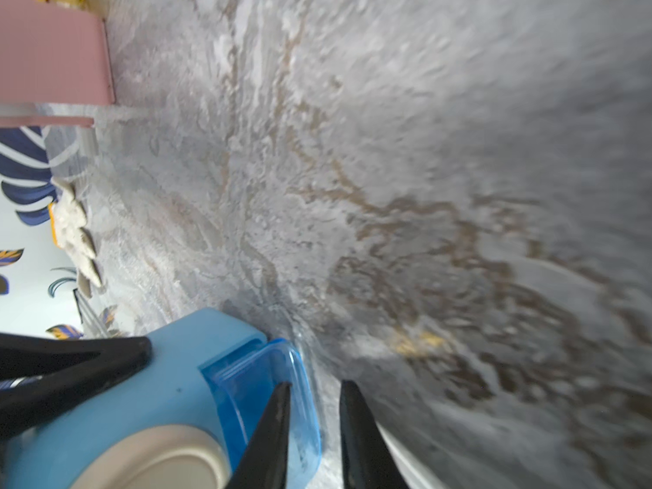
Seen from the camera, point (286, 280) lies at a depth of 0.112 meters.
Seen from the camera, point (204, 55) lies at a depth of 0.113 meters.
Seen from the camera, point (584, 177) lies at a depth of 0.051 meters.
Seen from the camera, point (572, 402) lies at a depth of 0.060 meters.
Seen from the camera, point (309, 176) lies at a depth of 0.092 meters.
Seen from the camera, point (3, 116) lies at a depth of 0.158 meters.
